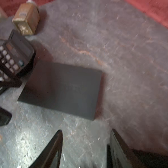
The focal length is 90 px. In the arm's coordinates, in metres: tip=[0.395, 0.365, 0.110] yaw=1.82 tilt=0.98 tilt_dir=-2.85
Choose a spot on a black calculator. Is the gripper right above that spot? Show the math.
Black calculator: at (10, 61)
Spot straight below the gripper: (87, 136)
Error right in the image ≈ -0.189 m
Error up in the image ≈ 0.157 m
Image right, in the arm's axes = (cos(yaw), sin(yaw)) = (cos(1.82), sin(1.82)) = (-0.247, 0.969)
Image up, in the arm's axes = (-sin(yaw), cos(yaw)) = (-0.969, -0.247)
Move = error right × image right + error up × image up = -0.189 × (-0.247, 0.969) + 0.157 × (-0.969, -0.247) = (-0.105, -0.222) m
New position = tip + move = (0.395, 0.365) + (-0.105, -0.222) = (0.290, 0.143) m
Distance to move = √((-0.105)² + (-0.222)²) = 0.246 m
Lined up (within 0.02 m)? 0.246 ≥ 0.02, so no
